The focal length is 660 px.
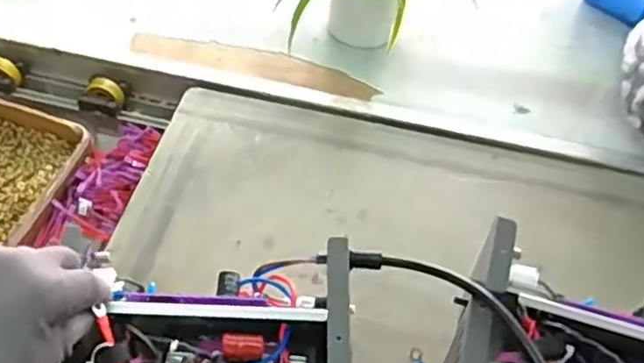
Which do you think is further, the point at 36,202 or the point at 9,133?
the point at 9,133

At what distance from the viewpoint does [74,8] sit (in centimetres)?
88.2

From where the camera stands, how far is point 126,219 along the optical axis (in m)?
0.68

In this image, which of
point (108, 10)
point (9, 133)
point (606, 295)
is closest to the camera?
point (606, 295)

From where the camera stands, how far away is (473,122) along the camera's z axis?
80.0cm

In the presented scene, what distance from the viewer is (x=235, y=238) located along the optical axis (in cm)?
66.6

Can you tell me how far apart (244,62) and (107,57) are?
0.586 ft

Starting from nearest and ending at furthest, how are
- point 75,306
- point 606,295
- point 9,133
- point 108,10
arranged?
point 75,306
point 606,295
point 9,133
point 108,10

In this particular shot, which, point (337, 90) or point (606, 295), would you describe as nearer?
point (606, 295)

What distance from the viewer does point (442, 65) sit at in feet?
2.83

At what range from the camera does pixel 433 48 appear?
0.88 m

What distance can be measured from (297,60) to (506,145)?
0.895 ft

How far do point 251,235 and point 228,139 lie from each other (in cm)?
13.5

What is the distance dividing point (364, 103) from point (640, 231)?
12.99 inches

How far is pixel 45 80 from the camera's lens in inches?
33.53

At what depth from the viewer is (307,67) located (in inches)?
32.94

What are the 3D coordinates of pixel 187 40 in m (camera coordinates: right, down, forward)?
(-0.179, -0.184, 0.858)

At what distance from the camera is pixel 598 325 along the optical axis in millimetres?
453

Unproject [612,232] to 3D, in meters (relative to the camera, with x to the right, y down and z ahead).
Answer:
(0.302, 0.055, 0.724)

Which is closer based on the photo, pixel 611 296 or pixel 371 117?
pixel 611 296

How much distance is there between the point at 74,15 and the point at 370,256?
60.0 centimetres

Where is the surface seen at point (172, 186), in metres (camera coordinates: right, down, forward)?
(-0.165, 0.005, 0.705)

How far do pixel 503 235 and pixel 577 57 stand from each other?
0.51 metres
